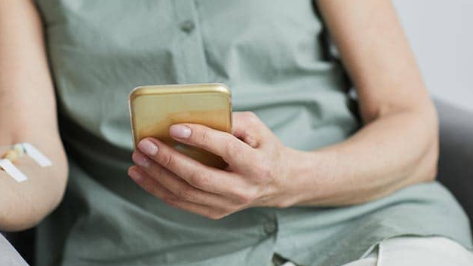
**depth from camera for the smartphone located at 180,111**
0.840 m.

